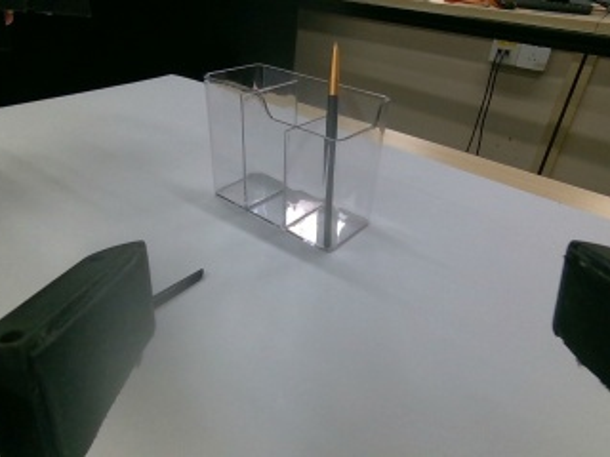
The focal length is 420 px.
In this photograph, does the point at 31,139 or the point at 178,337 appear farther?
the point at 31,139

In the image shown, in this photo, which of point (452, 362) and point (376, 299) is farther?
point (376, 299)

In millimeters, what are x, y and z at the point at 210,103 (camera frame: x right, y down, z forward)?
(-71, -94, 312)

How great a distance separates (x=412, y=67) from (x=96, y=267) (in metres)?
1.610

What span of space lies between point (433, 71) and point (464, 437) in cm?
149.1

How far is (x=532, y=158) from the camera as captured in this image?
1.402 metres

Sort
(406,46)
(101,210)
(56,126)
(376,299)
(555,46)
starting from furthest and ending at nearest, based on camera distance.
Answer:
1. (406,46)
2. (555,46)
3. (56,126)
4. (101,210)
5. (376,299)

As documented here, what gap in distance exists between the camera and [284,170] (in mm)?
285

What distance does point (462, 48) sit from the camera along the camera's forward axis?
1381mm

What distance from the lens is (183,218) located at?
328mm

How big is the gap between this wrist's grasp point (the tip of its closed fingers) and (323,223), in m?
0.176

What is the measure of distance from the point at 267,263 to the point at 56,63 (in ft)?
2.635

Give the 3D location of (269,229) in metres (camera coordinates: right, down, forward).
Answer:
(-0.027, 0.001, 0.320)

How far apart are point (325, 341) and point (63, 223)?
0.220m

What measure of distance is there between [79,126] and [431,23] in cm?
93.8

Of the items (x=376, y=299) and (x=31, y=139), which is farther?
(x=31, y=139)

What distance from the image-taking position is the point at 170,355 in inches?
8.59

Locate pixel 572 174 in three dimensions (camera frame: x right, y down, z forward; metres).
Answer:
(0.902, -0.183, 1.363)

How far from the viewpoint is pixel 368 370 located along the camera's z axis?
0.215 metres

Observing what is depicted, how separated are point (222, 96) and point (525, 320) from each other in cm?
25.2

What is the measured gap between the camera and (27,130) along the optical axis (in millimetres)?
460

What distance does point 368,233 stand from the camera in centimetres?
32.2

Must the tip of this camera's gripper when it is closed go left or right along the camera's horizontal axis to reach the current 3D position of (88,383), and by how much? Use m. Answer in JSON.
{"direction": "left", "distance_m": 0.045}

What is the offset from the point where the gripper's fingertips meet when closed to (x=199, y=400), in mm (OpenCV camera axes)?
(-61, 75, 85)

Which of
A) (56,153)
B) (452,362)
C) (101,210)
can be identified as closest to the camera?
(452,362)

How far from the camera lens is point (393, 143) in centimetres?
52.9

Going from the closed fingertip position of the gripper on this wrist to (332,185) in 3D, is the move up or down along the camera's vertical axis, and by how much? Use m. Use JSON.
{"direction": "up", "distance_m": 0.034}
